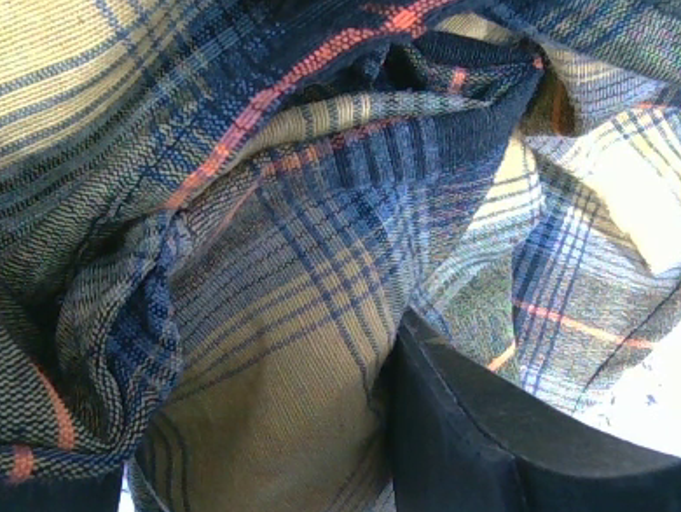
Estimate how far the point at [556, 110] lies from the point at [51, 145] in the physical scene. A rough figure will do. A straight line from the point at [51, 145] to the point at [556, 110] would be 10 cm long.
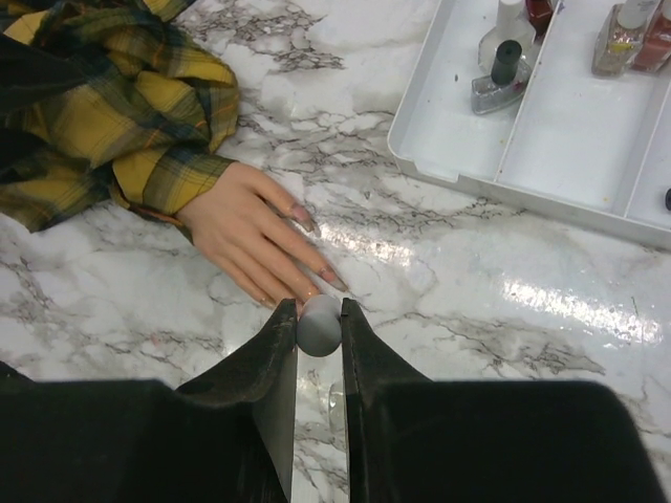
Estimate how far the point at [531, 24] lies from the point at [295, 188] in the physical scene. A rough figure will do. A straight line from the point at [295, 188] to the point at [531, 24] would be 21 cm long.
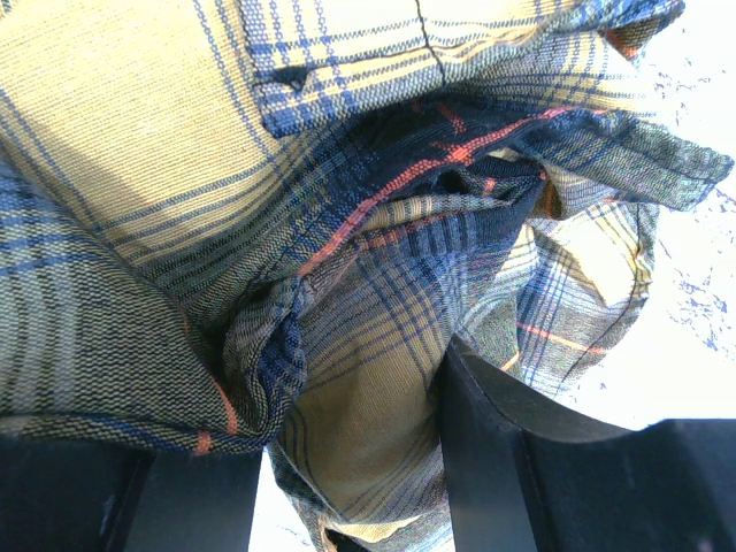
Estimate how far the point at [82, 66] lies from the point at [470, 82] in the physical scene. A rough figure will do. A straight line from the point at [470, 82] to the point at [82, 66] would be 7 cm long.
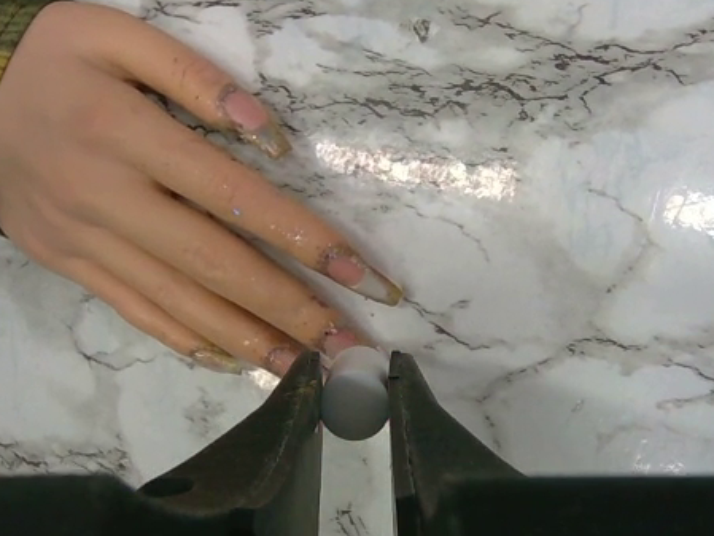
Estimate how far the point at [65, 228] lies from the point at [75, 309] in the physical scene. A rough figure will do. A straight line from the point at [75, 309] to the point at [65, 228] would be 5 cm long.
